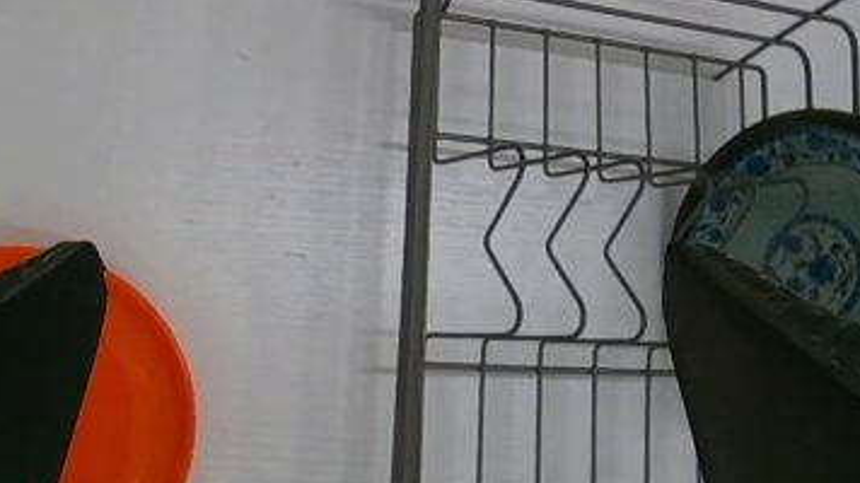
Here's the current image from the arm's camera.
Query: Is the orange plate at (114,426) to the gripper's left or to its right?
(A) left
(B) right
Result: (A) left
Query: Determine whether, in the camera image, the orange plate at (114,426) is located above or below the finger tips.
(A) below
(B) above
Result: (A) below
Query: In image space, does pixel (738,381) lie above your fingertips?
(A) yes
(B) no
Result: (B) no
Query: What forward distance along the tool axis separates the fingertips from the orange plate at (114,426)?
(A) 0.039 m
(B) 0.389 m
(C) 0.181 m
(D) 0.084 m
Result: (D) 0.084 m
